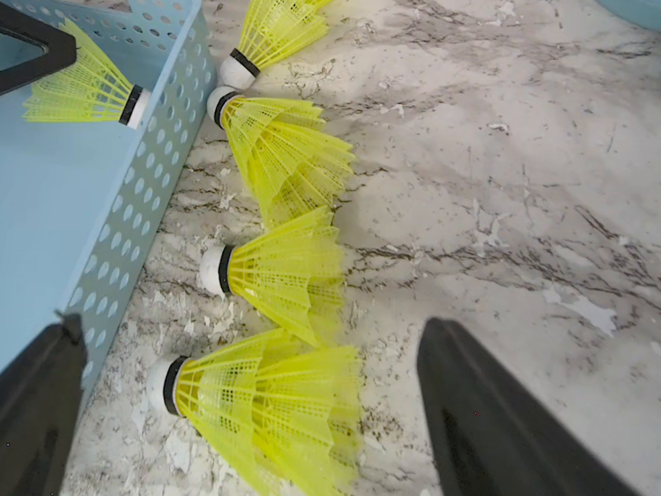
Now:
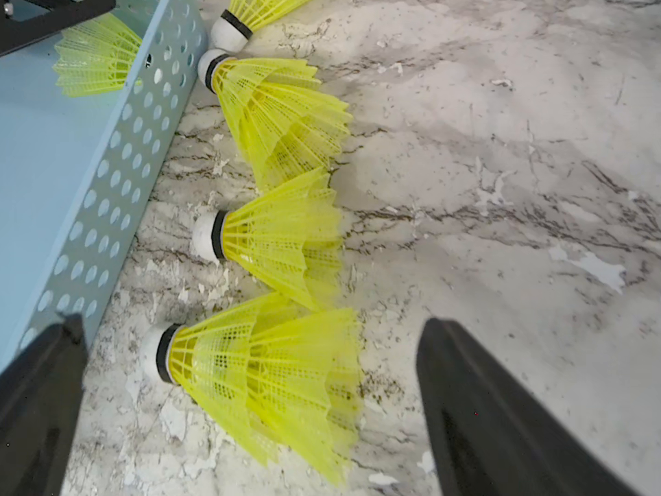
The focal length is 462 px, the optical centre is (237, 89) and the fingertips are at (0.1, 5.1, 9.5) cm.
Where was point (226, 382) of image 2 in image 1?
[232, 416]
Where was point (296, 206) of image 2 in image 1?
[302, 245]
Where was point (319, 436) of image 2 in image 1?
[320, 472]
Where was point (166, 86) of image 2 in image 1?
[178, 122]
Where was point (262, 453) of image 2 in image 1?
[264, 487]
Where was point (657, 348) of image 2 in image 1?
[647, 393]
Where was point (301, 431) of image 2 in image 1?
[303, 466]
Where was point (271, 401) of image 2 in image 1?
[275, 436]
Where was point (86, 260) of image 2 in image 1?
[98, 292]
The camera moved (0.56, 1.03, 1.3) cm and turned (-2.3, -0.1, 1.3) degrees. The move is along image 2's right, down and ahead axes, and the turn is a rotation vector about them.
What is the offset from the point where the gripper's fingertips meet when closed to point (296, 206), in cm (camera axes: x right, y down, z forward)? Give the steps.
In image 1: (302, 245)
Lens distortion: small, but non-square pixels can throw off triangulation
Estimated depth ≈ 22.9 cm
Right of the camera ≈ 2.9 cm
Down from the camera ≈ 5.4 cm
Offset = (right, down, depth) - fingertips = (2.9, 5.4, 22.9) - (0.1, 5.1, 9.5) = (2.8, 0.3, 13.4) cm
Between the fingers? no
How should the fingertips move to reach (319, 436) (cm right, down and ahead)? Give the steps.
In image 1: (320, 472)
Lens distortion: small
With the camera's turn undone = (320, 472) rotated by (2.3, 0.1, -1.3) degrees = (326, 440)
Disparity in x = 326 - 319 = 7 px, too small to triangulate
Estimated depth ≈ 18.6 cm
Right of the camera ≈ 3.3 cm
Down from the camera ≈ 13.1 cm
Offset = (right, down, depth) - fingertips = (3.3, 13.1, 18.6) - (0.1, 5.1, 9.5) = (3.2, 8.0, 9.1) cm
Between the fingers? no
